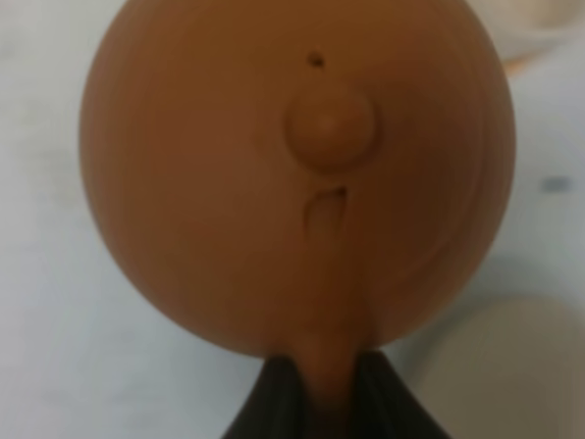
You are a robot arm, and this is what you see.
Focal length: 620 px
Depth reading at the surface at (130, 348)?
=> 22.1 cm
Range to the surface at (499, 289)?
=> 25.9 cm
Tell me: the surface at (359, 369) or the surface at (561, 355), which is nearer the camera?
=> the surface at (359, 369)
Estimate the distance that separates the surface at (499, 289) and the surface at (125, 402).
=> 15.4 cm
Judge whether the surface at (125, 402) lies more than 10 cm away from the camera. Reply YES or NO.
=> YES
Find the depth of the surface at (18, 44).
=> 20.9 cm
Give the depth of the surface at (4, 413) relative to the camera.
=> 21.0 cm
